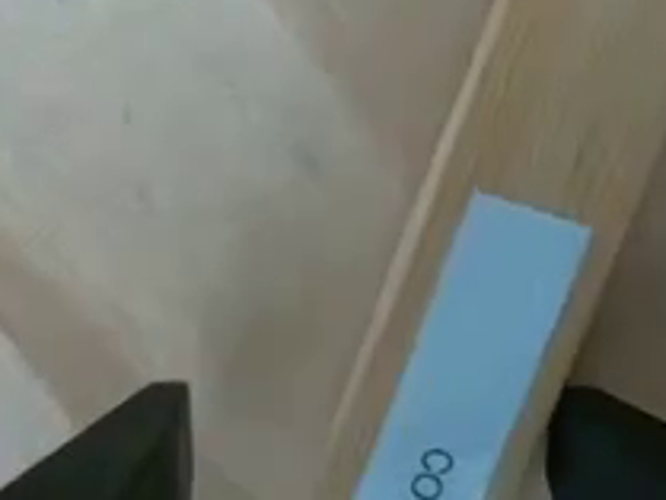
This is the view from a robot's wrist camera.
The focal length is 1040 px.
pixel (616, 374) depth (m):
0.090
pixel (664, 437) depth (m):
0.085
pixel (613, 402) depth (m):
0.087
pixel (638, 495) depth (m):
0.084
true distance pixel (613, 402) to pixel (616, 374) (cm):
0.4
